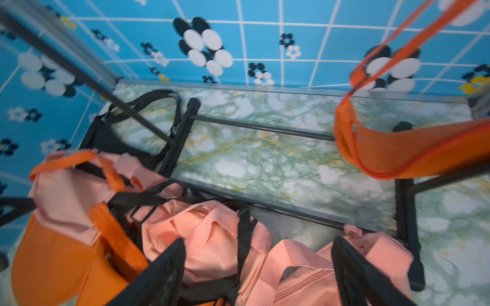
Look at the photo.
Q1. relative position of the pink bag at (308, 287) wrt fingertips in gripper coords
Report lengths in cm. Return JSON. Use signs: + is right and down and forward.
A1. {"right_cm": 8.9, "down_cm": 23.1, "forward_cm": 9.7}

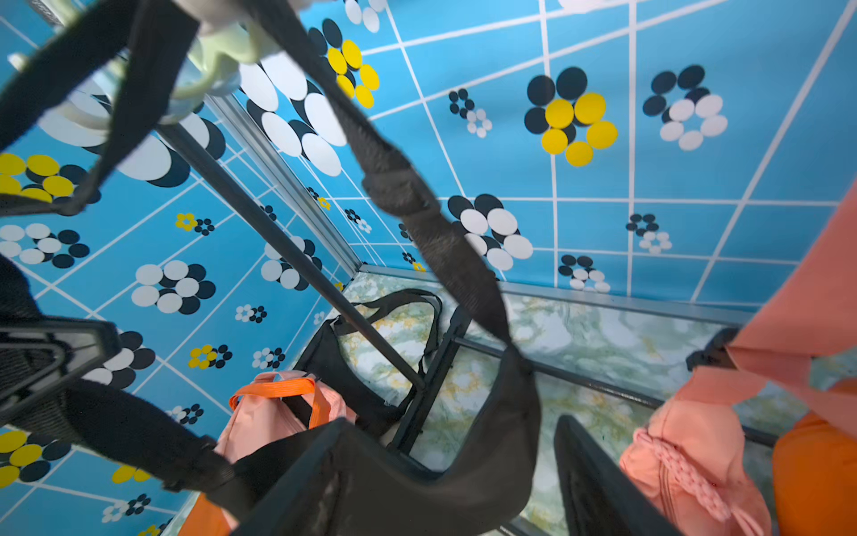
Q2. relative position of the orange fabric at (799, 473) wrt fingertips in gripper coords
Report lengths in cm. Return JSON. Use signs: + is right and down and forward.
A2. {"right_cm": 26.7, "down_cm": 14.8, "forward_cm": 7.5}

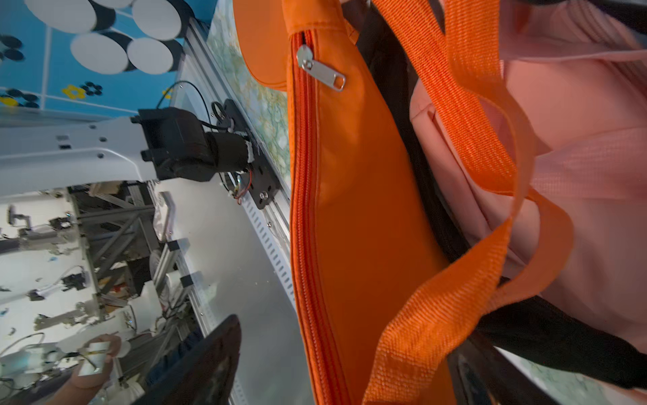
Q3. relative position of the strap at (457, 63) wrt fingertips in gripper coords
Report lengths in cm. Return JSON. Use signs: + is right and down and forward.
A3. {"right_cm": 5.9, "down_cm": -9.3, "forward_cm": 6.7}

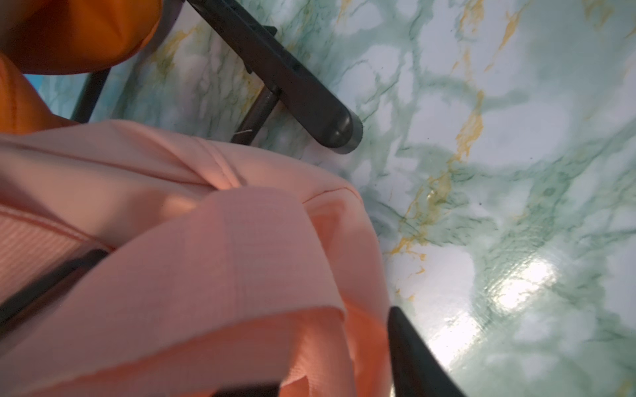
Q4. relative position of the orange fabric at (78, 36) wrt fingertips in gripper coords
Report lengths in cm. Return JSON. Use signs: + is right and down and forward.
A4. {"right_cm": -18.5, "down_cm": -11.1, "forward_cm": 12.8}

